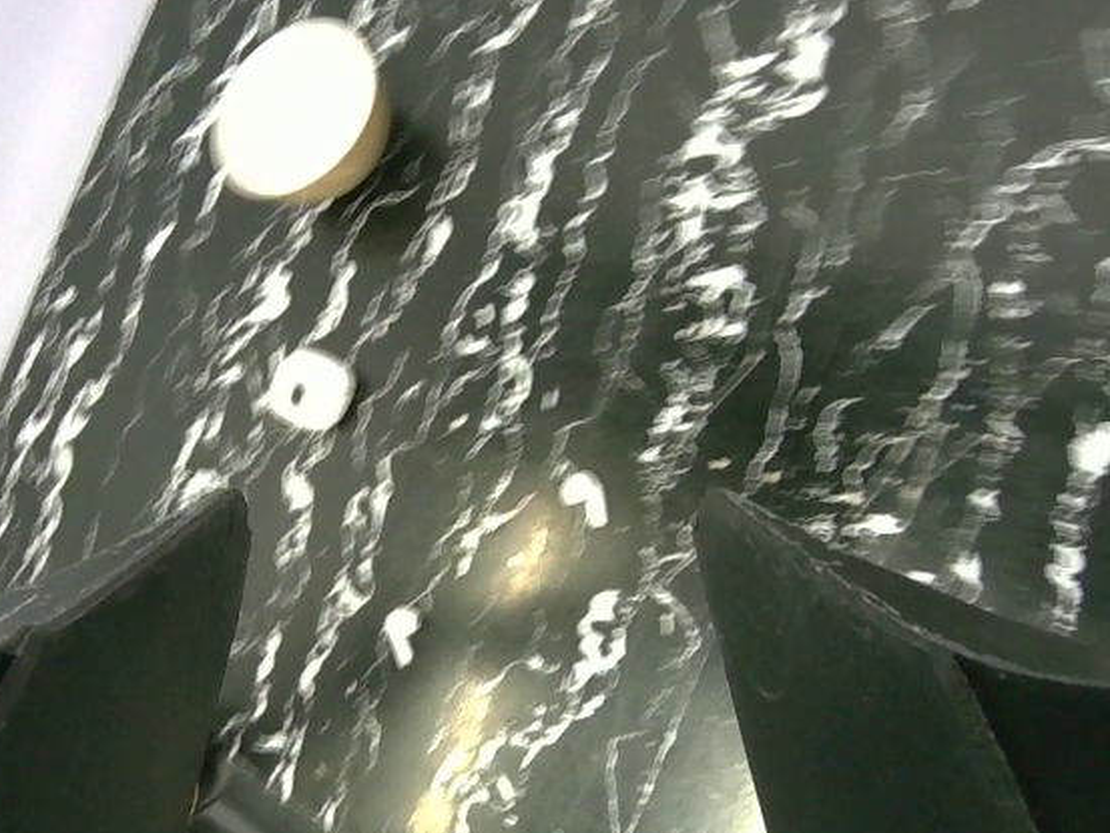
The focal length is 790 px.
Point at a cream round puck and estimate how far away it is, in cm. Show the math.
Pixel: (304, 115)
Opposite edges: (275, 34), (320, 199)
Apparent size = √((320 - 275)² + (199 - 34)²) = 171 px
Actual size ≈ 11.5 cm
Distance from the camera = focal length × actual size / apparent size = 790 × 11.5 / 171 = 53.1 cm
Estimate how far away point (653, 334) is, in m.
0.45
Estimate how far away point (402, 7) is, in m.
0.56
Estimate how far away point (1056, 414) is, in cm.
36.6
